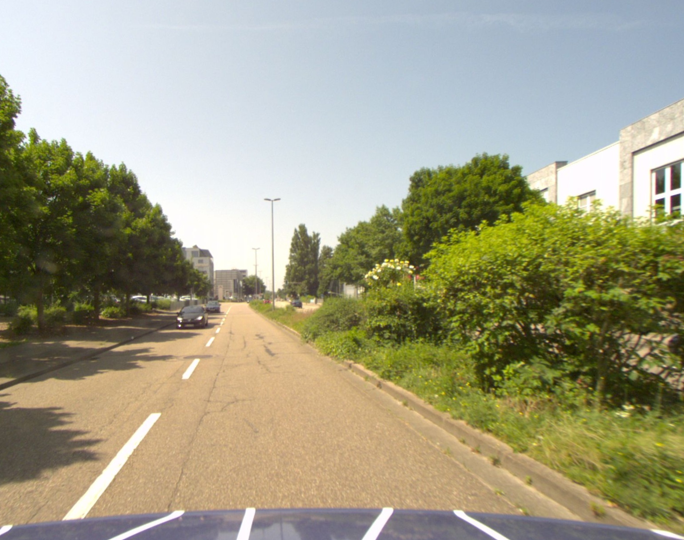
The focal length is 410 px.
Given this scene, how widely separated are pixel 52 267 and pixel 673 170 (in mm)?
39009

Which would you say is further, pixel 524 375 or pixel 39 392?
pixel 39 392

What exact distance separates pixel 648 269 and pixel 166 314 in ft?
127

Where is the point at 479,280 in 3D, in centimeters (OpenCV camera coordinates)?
(155, 15, 541)

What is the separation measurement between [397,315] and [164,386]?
221 inches

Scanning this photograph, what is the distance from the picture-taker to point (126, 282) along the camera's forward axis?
22005mm

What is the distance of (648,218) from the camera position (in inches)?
1299

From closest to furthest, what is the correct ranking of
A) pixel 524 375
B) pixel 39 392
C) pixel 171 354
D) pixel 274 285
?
pixel 524 375 < pixel 39 392 < pixel 171 354 < pixel 274 285

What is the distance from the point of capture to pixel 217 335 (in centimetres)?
1853

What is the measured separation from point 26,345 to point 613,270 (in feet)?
52.6

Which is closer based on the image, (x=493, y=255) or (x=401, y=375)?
(x=493, y=255)

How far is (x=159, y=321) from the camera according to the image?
27900 millimetres

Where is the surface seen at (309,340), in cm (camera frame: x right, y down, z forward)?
(-123, 241, 1379)

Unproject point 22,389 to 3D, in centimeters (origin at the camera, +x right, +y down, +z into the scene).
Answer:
(-665, 247, 704)

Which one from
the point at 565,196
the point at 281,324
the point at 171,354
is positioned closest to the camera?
the point at 171,354

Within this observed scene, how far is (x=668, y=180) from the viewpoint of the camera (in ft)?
105

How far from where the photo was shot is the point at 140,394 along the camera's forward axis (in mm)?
6876

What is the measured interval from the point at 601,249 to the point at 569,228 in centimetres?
40

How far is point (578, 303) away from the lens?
4695 millimetres

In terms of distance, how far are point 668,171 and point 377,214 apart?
28.4 meters

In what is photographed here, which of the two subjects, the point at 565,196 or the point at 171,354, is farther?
the point at 565,196

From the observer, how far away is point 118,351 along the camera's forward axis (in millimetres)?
13122

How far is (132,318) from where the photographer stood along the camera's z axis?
95.0ft
